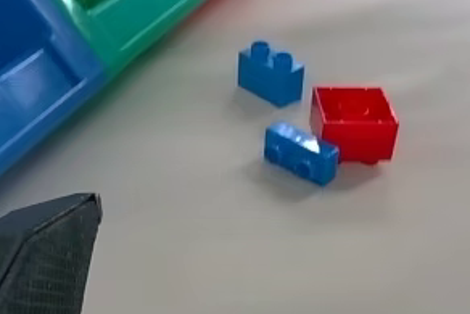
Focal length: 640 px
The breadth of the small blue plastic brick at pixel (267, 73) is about 2.4 cm.
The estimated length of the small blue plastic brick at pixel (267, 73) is 3.6 cm.
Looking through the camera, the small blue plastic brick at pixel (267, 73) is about 30.8 cm away.
